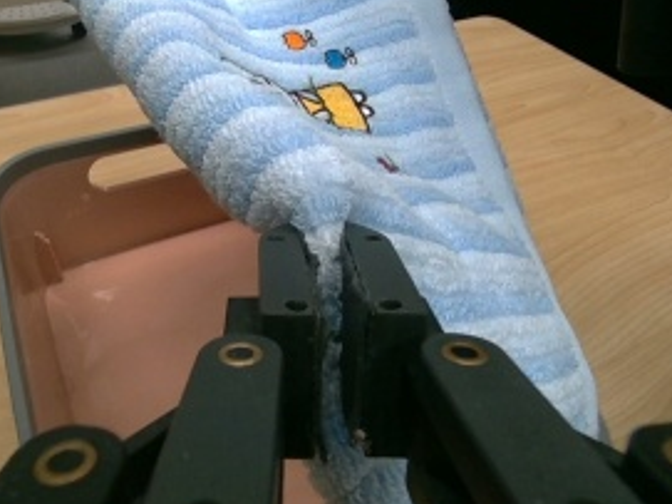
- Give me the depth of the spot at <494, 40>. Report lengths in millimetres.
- about 655 mm
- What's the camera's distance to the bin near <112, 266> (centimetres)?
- about 33.4 cm
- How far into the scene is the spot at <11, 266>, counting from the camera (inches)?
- about 9.1 in
